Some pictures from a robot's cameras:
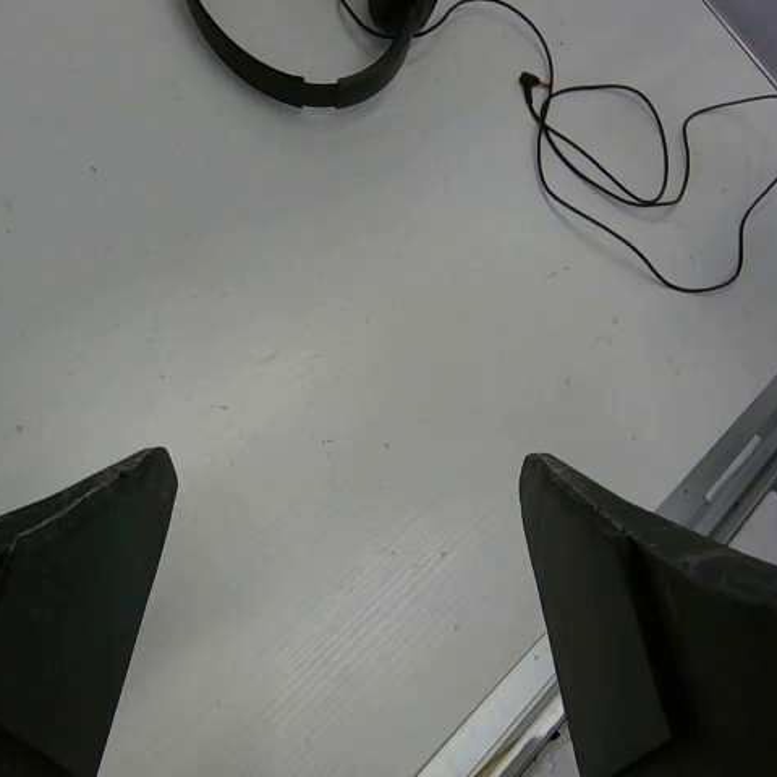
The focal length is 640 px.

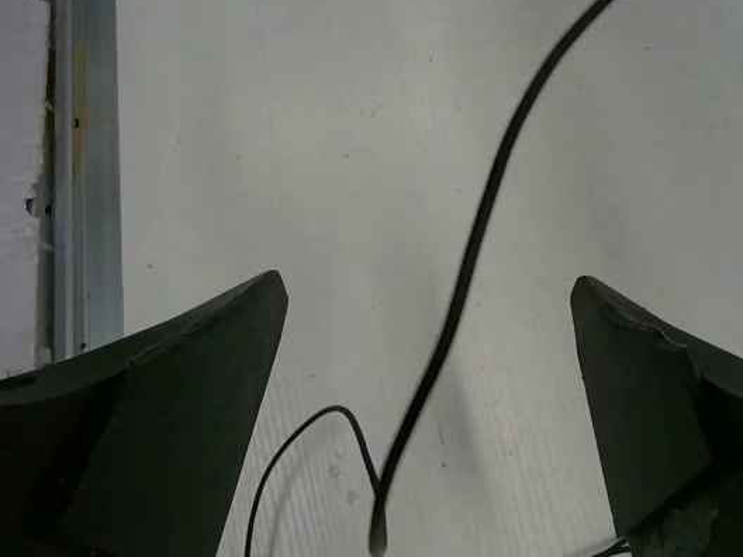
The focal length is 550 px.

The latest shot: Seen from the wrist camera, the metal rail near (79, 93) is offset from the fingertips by 238 mm to the left.
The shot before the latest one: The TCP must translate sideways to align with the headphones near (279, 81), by 49 mm to the left.
